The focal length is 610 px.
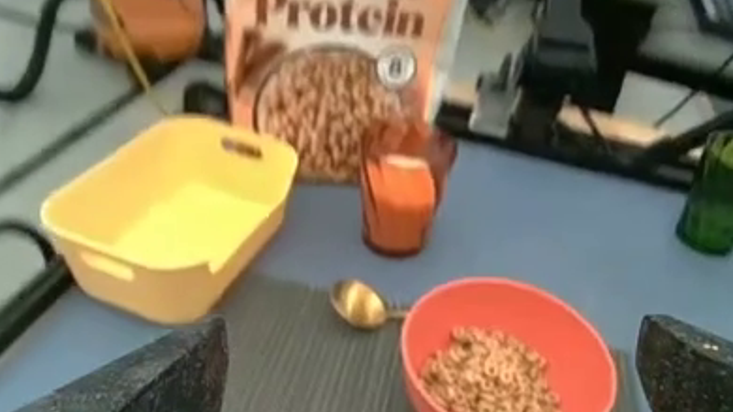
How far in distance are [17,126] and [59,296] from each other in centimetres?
198.4

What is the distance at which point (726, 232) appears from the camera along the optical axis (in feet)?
2.033

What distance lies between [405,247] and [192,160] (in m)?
0.230

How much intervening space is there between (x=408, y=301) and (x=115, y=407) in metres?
0.479

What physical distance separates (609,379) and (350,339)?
0.664ft

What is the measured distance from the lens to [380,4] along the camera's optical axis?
576 millimetres

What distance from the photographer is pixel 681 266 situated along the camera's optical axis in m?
0.616

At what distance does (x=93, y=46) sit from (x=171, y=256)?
2529 mm

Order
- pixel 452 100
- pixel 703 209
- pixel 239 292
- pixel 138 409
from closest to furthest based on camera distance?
pixel 138 409
pixel 239 292
pixel 703 209
pixel 452 100

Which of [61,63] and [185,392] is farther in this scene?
[61,63]

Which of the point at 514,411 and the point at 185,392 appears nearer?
the point at 185,392

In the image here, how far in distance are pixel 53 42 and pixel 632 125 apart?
2.623 m

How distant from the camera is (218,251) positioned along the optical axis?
22.19 inches

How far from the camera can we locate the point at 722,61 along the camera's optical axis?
0.929 metres

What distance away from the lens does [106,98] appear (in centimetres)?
241.2

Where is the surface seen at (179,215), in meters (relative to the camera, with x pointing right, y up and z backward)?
(-0.181, -0.010, -0.600)

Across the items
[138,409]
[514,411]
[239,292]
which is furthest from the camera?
[239,292]

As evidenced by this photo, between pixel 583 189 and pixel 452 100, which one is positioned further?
pixel 452 100

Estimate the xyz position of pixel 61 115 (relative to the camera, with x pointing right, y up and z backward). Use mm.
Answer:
(-1115, 327, -2282)

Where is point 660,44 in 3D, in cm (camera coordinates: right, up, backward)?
(47.0, 25.8, -96.4)

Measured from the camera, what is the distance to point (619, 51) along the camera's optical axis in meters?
0.987

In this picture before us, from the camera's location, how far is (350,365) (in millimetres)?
474

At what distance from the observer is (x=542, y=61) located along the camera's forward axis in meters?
0.703
